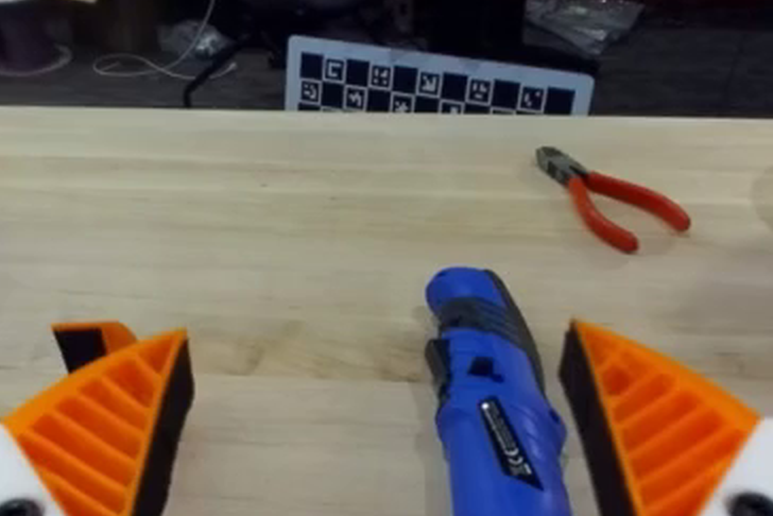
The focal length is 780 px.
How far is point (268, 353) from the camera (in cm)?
42.1
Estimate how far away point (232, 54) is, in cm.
293.3
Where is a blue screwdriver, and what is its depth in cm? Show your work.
Location: (500, 427)
Edges: (454, 490), (560, 471)
Apparent size = √((560 - 454)² + (490 - 471)²) = 108 px
Actual size ≈ 4.3 cm
Distance from the camera = focal length · actual size / apparent size = 780 · 4.3 / 108 = 31.1 cm
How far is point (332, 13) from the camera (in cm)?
227.7
